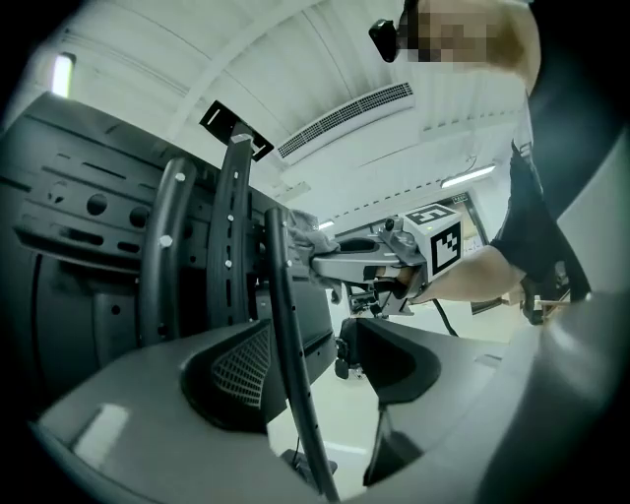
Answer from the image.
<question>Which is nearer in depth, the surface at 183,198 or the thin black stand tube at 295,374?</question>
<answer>The surface at 183,198.</answer>
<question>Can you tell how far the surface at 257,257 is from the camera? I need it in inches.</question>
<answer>12.2 in.</answer>
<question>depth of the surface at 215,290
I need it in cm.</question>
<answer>20.5 cm.</answer>
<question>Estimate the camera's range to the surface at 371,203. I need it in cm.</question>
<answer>331.3 cm.</answer>
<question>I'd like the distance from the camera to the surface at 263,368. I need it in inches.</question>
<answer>3.0 in.</answer>
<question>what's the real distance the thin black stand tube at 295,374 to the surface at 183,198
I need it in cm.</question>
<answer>35.3 cm.</answer>
